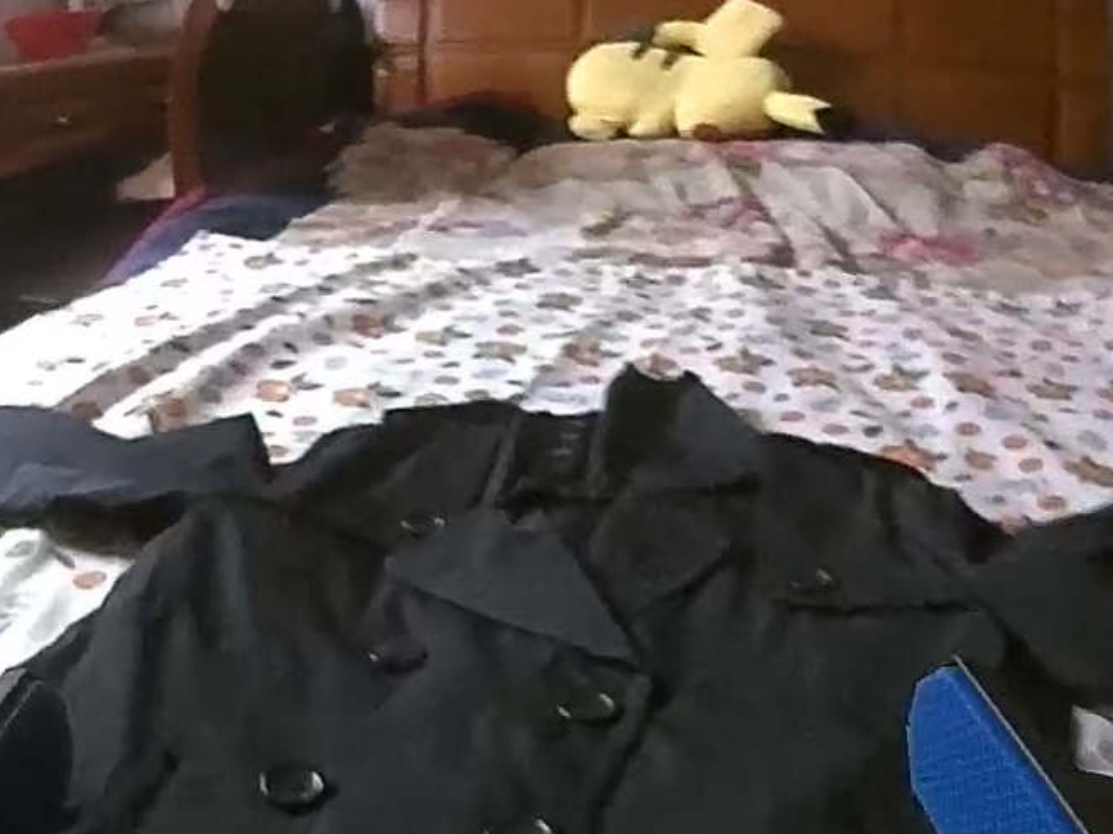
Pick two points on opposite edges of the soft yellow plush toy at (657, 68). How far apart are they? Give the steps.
Actual size ~ 37.7 cm
Edge pixels: (570, 72), (776, 64)
Apparent size = sqrt((776 - 570)**2 + (72 - 64)**2) = 206 px
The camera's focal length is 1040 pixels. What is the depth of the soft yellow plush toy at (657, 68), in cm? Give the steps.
Depth = focal length * actual size / apparent size = 1040 * 37.7 / 206 = 190.3 cm
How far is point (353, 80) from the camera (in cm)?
201.0
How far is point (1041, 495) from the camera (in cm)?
62.3
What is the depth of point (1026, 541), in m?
0.51
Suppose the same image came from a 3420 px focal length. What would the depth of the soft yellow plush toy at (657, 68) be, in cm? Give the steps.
Depth = focal length * actual size / apparent size = 3420 * 37.7 / 206 = 625.9 cm
